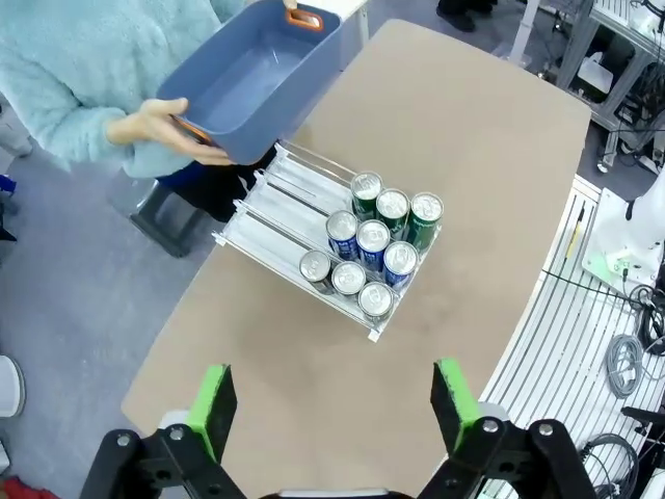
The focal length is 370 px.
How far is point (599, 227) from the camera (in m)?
0.778
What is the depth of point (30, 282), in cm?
183.5
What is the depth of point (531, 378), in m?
0.723
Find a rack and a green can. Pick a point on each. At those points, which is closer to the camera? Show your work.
Rack: at (277, 224), depth ≈ 74.4 cm
Green can: at (391, 202), depth ≈ 58.1 cm
Compare the depths: 58.1 < 74.4
Closer to the camera: green can
